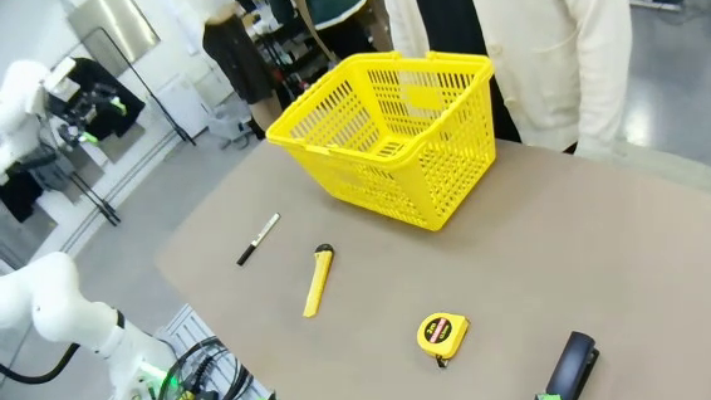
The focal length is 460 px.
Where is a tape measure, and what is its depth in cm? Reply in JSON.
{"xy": [442, 331], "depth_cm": 58.4}
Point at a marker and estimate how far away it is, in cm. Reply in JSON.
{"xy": [271, 222], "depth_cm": 104.3}
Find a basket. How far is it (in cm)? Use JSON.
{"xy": [392, 132], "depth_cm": 91.0}
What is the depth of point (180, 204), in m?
3.130
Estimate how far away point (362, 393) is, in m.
0.652
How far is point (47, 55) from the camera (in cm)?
278.4
